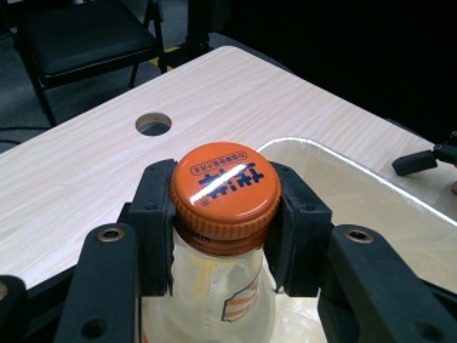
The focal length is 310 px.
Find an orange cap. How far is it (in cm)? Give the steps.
Position in the image: (226, 182)
Opposite edges: (224, 143), (224, 253)
Size in the image = 253 - 143 = 110 px
Real size ≈ 3.3 cm
Depth = focal length × real size / size in the image = 310 × 3.3 / 110 = 9.3 cm
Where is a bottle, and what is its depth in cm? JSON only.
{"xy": [219, 307], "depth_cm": 9.6}
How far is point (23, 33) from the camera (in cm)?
102.1
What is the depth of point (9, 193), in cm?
34.6
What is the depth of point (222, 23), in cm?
161.4
